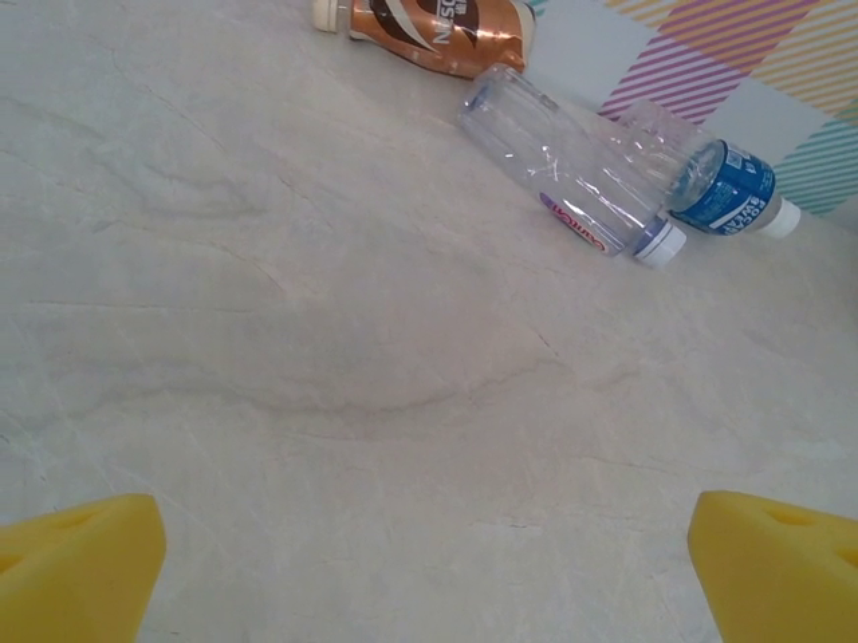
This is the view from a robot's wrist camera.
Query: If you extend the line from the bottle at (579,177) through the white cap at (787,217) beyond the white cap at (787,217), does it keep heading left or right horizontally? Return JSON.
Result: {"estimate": "right"}
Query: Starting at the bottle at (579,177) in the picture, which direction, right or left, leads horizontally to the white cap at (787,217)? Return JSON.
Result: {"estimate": "right"}
